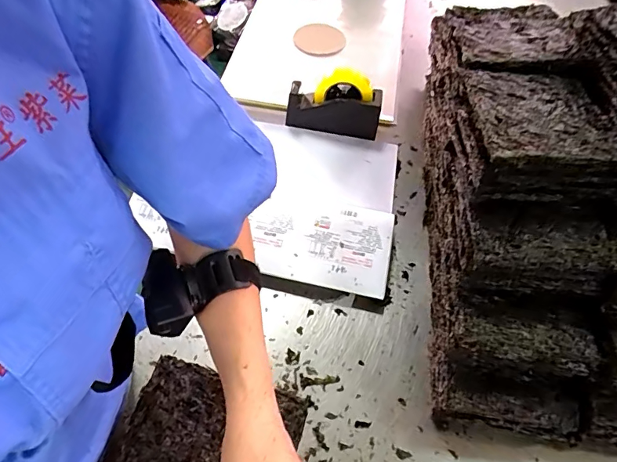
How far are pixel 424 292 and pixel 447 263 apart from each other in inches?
4.57

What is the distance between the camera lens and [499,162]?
1.873 feet

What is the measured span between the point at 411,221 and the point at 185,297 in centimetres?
59.2

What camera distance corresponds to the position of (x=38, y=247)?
0.689ft

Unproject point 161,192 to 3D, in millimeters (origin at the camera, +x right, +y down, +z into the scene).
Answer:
(-94, -25, 283)

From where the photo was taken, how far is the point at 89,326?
26.2 cm

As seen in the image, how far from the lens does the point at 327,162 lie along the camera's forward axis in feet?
3.08

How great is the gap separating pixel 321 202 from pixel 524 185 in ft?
1.13

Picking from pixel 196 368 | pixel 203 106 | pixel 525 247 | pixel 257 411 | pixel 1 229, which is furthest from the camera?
pixel 525 247

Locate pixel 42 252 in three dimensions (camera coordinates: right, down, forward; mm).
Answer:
(-130, 11, 212)

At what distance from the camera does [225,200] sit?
0.33 metres

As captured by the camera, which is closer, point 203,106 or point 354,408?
point 203,106

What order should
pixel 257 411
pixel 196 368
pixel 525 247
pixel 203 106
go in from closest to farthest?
pixel 203 106 < pixel 257 411 < pixel 196 368 < pixel 525 247

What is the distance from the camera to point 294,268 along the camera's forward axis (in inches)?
29.86

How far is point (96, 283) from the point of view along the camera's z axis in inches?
9.64

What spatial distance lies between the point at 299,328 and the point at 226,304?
39.2cm

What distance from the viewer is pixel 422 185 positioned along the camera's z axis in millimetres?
919

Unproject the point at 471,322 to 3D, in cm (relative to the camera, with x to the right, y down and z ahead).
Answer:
(21.5, 12.1, 61.2)

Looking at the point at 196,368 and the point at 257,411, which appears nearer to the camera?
the point at 257,411

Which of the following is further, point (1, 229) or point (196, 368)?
point (196, 368)

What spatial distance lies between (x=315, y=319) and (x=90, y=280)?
0.54m

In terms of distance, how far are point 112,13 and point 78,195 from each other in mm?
93

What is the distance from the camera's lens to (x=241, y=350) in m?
0.34
